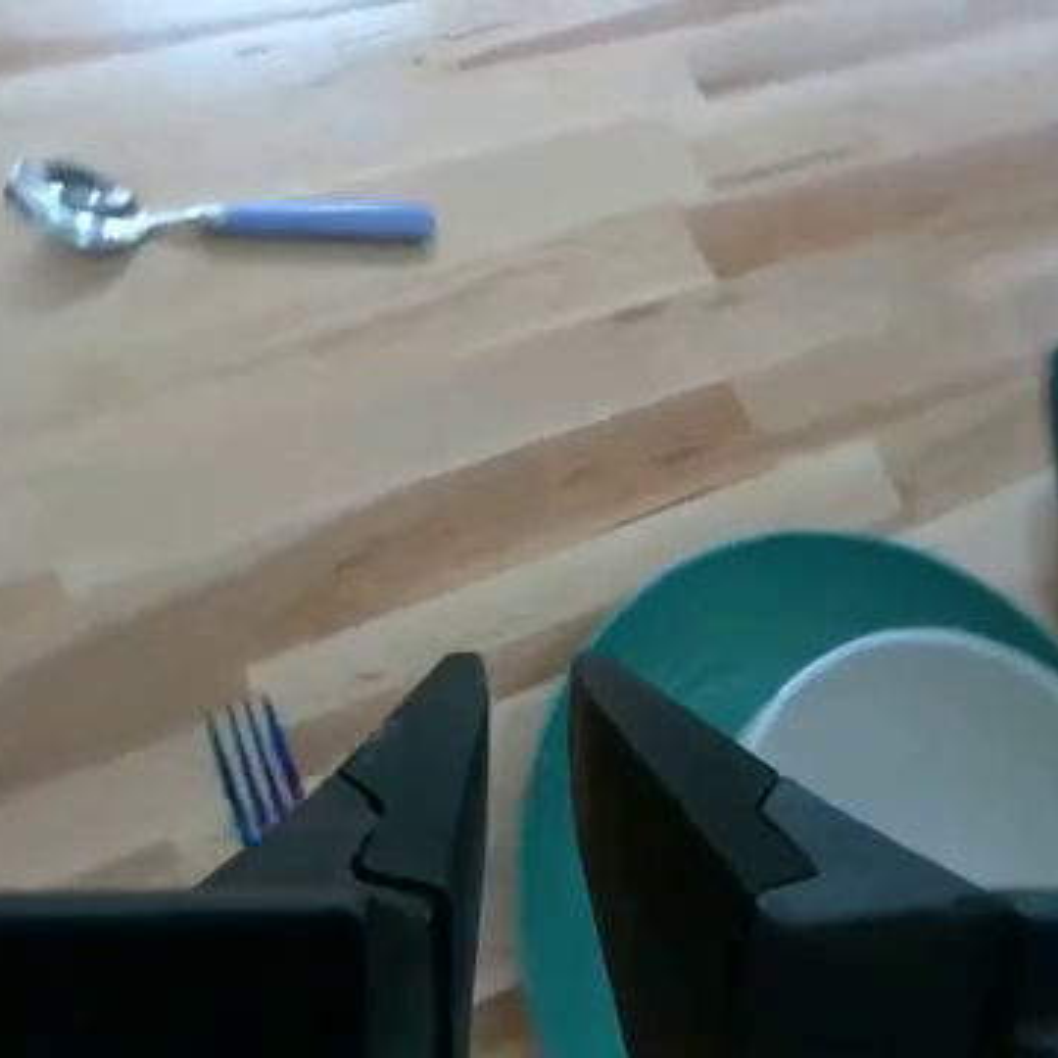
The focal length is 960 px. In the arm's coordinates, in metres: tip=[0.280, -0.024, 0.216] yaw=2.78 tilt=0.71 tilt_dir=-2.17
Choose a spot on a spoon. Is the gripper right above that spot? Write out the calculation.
Spoon: pixel (80, 207)
Going straight down, the gripper lands at: (350, 818)
Gap right in the picture ≈ -0.120 m
Gap up in the picture ≈ 0.235 m
Picture right, in the arm's axes = (cos(yaw), sin(yaw)) = (cos(2.78), sin(2.78)) = (-0.935, 0.354)
Picture up, in the arm's axes = (-sin(yaw), cos(yaw)) = (-0.354, -0.935)
Move = gap right × picture right + gap up × picture up = -0.120 × (-0.935, 0.354) + 0.235 × (-0.354, -0.935) = (0.029, -0.262) m
Goal = tip + move = (0.280, -0.024) + (0.029, -0.262) = (0.309, -0.286) m
Distance to move = √(0.029² + (-0.262)²) = 0.264 m
Lined up (within 0.02 m)? 0.264 ≥ 0.02, so no
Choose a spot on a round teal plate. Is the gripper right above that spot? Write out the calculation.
Round teal plate: pixel (780, 598)
Going straight down, the gripper lands at: (350, 818)
Gap right in the picture ≈ 0.159 m
Gap up in the picture ≈ 0.082 m
Picture right, in the arm's axes = (cos(yaw), sin(yaw)) = (cos(2.78), sin(2.78)) = (-0.935, 0.354)
Picture up, in the arm's axes = (-sin(yaw), cos(yaw)) = (-0.354, -0.935)
Move = gap right × picture right + gap up × picture up = 0.159 × (-0.935, 0.354) + 0.082 × (-0.354, -0.935) = (-0.178, -0.020) m
Goal = tip + move = (0.280, -0.024) + (-0.178, -0.020) = (0.102, -0.044) m
Distance to move = √((-0.178)² + (-0.020)²) = 0.179 m
Lined up (within 0.02 m)? 0.179 ≥ 0.02, so no
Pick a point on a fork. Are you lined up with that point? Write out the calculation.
Fork: pixel (251, 747)
Going straight down, the gripper lands at: (350, 818)
Gap right in the picture ≈ -0.036 m
Gap up in the picture ≈ 0.024 m
Picture right, in the arm's axes = (cos(yaw), sin(yaw)) = (cos(2.78), sin(2.78)) = (-0.935, 0.354)
Picture up, in the arm's axes = (-sin(yaw), cos(yaw)) = (-0.354, -0.935)
Move = gap right × picture right + gap up × picture up = -0.036 × (-0.935, 0.354) + 0.024 × (-0.354, -0.935) = (0.025, -0.035) m
Goal = tip + move = (0.280, -0.024) + (0.025, -0.035) = (0.305, -0.059) m
Distance to move = √(0.025² + (-0.035)²) = 0.043 m
Lined up (within 0.02 m)? 0.043 ≥ 0.02, so no
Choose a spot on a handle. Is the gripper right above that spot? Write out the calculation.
Handle: pixel (304, 218)
Going straight down, the gripper lands at: (350, 818)
Gap right in the picture ≈ -0.030 m
Gap up in the picture ≈ 0.237 m
Picture right, in the arm's axes = (cos(yaw), sin(yaw)) = (cos(2.78), sin(2.78)) = (-0.935, 0.354)
Picture up, in the arm's axes = (-sin(yaw), cos(yaw)) = (-0.354, -0.935)
Move = gap right × picture right + gap up × picture up = -0.030 × (-0.935, 0.354) + 0.237 × (-0.354, -0.935) = (-0.056, -0.232) m
Goal = tip + move = (0.280, -0.024) + (-0.056, -0.232) = (0.224, -0.256) m
Distance to move = √((-0.056)² + (-0.232)²) = 0.239 m
Lined up (within 0.02 m)? 0.239 ≥ 0.02, so no
